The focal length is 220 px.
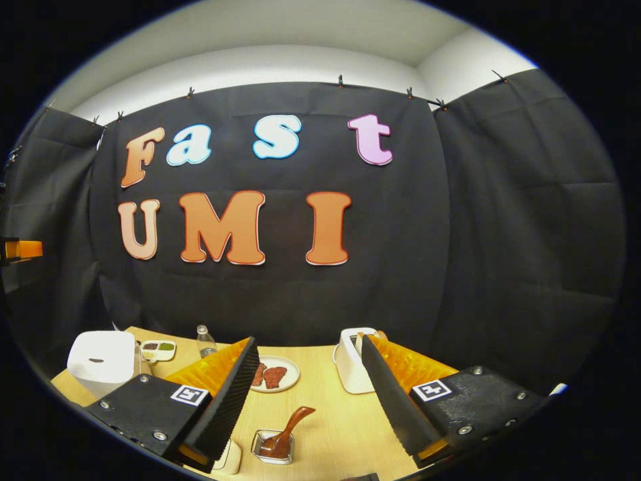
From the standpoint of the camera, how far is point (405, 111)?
0.805 meters

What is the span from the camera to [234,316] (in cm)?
80.0

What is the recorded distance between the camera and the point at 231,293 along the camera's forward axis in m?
0.790

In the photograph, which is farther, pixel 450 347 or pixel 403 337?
pixel 403 337

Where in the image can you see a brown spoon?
(289,428)

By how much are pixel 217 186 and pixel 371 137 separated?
26.13 inches

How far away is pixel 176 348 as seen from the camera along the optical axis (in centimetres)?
61.8

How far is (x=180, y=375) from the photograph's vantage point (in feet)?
0.238

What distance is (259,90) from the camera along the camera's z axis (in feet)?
2.394

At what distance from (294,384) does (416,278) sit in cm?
66.7

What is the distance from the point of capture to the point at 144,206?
71.1 cm

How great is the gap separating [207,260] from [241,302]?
23.6 cm

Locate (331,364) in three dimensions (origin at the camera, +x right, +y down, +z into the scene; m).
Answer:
(0.046, 0.490, 0.638)

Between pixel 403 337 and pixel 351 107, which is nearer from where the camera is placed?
pixel 351 107

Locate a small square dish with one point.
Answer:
(271,448)

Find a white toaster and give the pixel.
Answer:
(352, 364)

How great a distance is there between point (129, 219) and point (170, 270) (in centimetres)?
36.9

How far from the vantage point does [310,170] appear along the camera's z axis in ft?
2.558

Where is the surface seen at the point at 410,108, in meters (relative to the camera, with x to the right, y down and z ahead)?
(0.454, -0.737, 0.804)

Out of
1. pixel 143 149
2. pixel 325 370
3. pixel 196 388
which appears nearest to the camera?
pixel 196 388
